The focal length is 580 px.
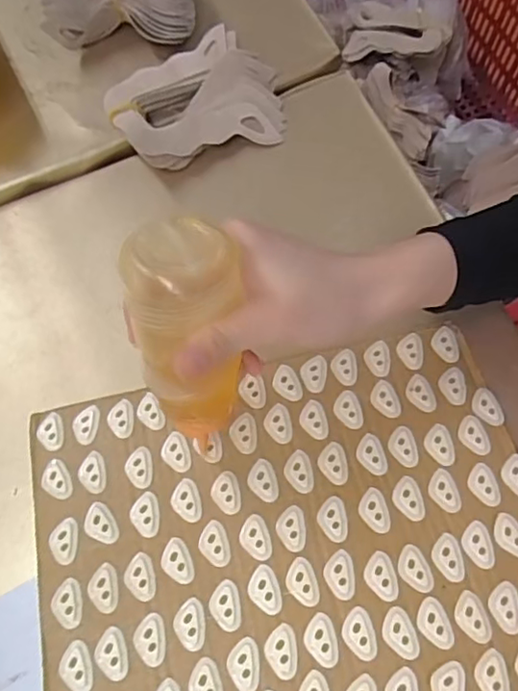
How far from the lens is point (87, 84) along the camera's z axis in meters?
0.47

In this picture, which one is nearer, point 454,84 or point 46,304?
point 46,304

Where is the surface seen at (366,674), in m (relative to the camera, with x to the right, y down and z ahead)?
(0.056, 0.171, 0.290)

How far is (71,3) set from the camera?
0.46 meters

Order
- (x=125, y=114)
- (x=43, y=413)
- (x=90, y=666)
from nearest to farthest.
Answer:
(x=90, y=666), (x=43, y=413), (x=125, y=114)

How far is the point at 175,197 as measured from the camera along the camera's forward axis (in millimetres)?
434

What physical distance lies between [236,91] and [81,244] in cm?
16.0

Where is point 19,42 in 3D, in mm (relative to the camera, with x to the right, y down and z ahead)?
(-190, -238, 485)

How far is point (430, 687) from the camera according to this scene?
285mm

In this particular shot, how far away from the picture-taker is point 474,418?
35.8 centimetres

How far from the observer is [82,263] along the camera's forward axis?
16.54 inches

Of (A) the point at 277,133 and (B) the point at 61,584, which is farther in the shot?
(A) the point at 277,133

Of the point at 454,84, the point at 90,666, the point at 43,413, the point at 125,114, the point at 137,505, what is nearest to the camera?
the point at 90,666

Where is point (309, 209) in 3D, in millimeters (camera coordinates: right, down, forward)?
(38, -99, 438)

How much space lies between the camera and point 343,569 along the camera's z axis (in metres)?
0.32

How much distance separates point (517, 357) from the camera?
386 mm

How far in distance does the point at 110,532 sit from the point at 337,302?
0.18 meters

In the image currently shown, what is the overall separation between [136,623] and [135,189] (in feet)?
0.96

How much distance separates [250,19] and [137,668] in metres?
0.47

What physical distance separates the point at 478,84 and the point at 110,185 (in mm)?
708

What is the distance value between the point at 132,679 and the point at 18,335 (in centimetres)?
23.1

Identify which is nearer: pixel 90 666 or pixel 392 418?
pixel 90 666

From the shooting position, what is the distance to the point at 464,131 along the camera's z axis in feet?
2.59
